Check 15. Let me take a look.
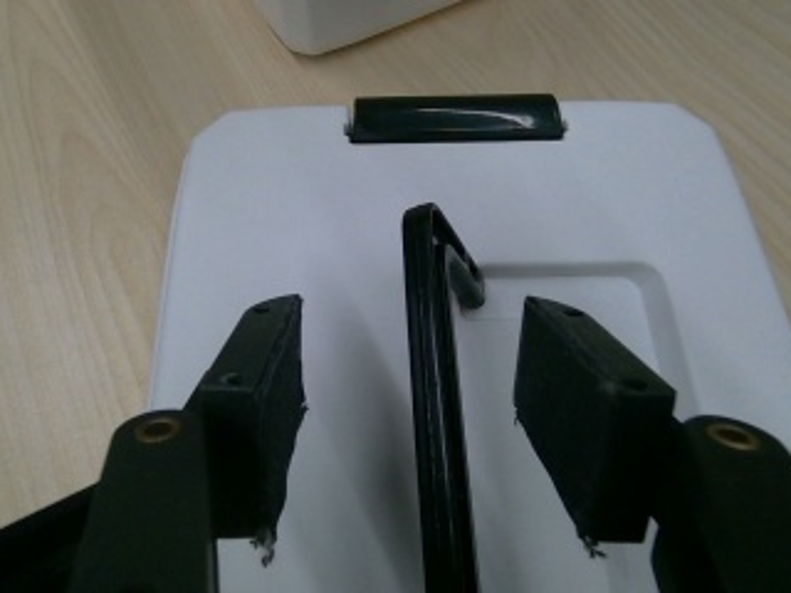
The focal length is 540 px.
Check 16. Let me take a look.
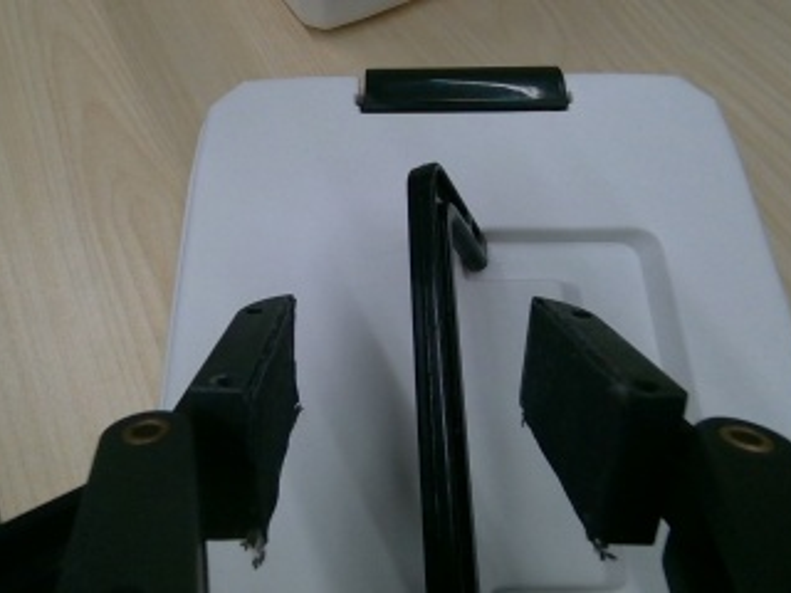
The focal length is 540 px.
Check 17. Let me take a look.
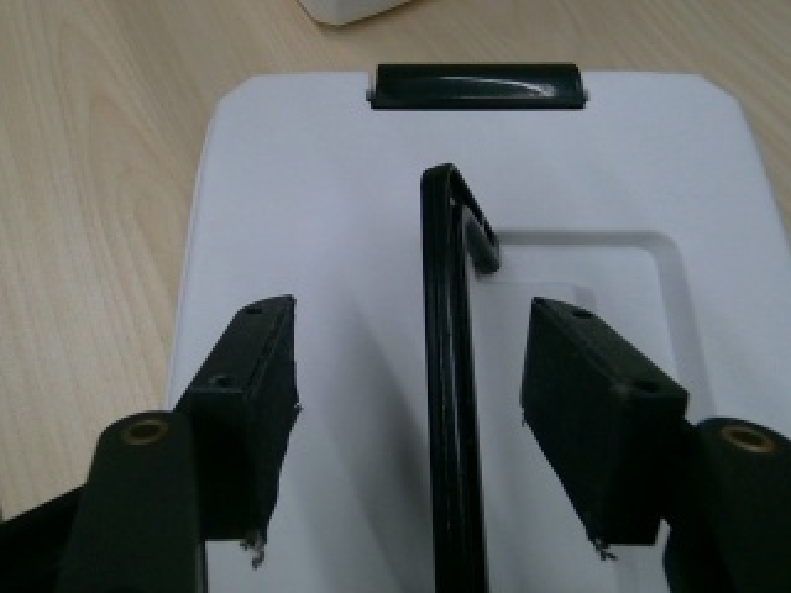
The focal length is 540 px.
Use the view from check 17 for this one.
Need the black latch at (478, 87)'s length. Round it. ~0.07 metres
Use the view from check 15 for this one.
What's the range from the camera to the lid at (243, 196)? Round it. ~0.16 metres
